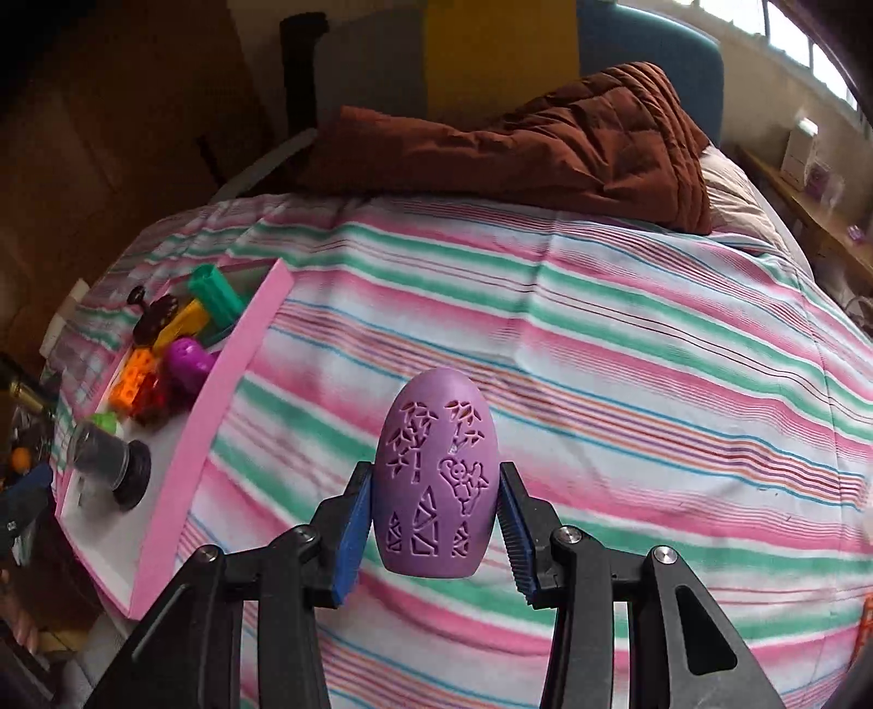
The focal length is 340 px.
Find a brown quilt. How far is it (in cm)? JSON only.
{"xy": [519, 142], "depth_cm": 25.7}
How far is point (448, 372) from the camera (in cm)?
12.0
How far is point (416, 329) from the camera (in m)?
0.226
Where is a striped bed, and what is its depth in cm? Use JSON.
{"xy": [601, 355], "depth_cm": 20.1}
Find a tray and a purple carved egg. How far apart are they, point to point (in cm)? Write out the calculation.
Tray: at (219, 415), depth: about 19.5 cm
Purple carved egg: at (435, 475), depth: about 10.0 cm
Gap in the image plane: about 14.8 cm
Depth gap = 19.5 - 10.0 = 9.5 cm
Total distance = sqrt(gap in the image plane^2 + depth gap^2) = sqrt(14.8^2 + 9.5^2) = 17.6 cm
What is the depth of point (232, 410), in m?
0.204
